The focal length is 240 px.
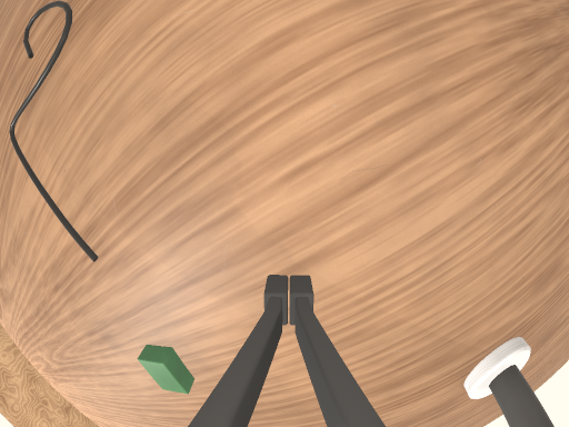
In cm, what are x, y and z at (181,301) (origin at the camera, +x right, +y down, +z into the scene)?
(-7.0, 6.0, 14.6)

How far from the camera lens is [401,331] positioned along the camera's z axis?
14.2 centimetres

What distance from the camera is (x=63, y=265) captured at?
0.496 feet

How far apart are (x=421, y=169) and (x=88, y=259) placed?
23.8 cm

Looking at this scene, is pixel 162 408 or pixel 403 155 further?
pixel 162 408

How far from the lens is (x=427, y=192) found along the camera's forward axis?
0.11 metres

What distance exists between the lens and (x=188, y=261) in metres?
0.14

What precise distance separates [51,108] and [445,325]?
343 mm

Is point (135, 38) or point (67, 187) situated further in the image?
point (67, 187)

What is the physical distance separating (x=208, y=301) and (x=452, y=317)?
177mm

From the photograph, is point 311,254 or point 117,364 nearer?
point 311,254

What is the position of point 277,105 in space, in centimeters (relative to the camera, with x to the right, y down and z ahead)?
(-0.3, -5.1, 10.5)

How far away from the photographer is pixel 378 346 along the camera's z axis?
147 mm

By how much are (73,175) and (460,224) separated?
0.843ft

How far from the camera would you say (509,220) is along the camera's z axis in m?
0.11

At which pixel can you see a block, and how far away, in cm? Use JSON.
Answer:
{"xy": [166, 368], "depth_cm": 14.7}

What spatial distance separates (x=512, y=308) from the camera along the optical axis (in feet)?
0.44

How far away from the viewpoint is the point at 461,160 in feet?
0.34
